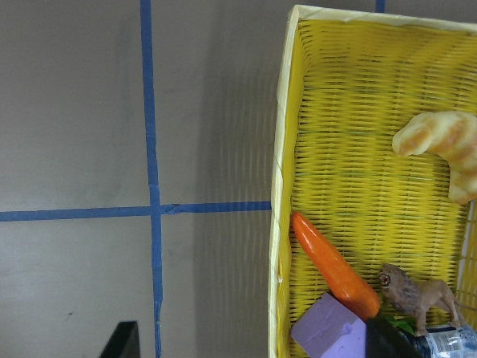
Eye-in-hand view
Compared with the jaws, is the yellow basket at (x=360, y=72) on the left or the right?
right

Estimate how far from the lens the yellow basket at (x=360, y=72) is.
approximately 38 centimetres

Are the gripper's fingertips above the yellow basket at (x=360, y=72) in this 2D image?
no

